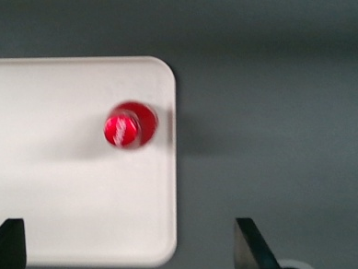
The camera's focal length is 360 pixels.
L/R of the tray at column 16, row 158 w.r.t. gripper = left
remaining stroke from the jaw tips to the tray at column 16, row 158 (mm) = 304
